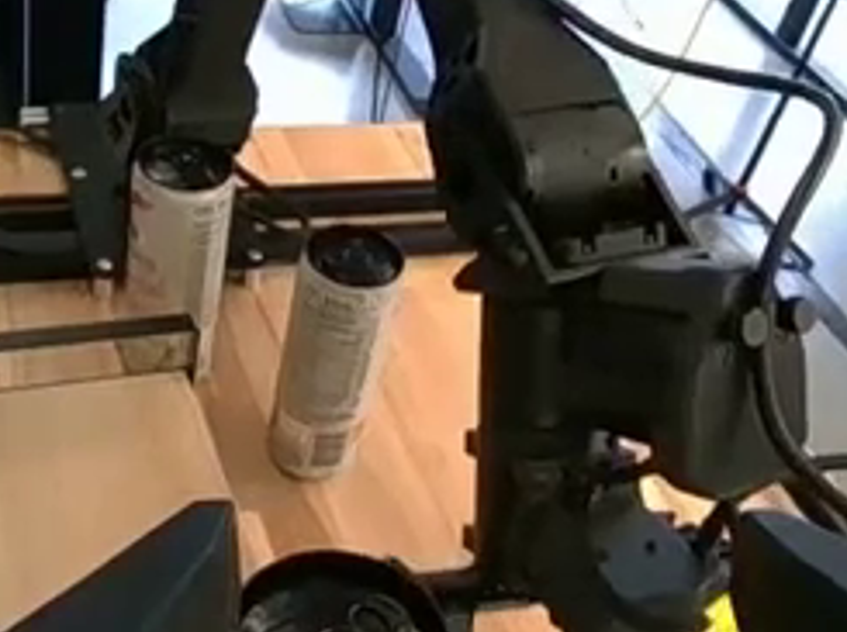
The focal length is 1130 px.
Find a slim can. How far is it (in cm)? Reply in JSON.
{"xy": [347, 257], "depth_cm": 61.0}
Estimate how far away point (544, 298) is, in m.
0.407
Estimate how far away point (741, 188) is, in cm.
285.6
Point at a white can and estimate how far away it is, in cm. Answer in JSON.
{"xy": [178, 177], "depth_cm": 63.3}
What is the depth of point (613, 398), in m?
0.390
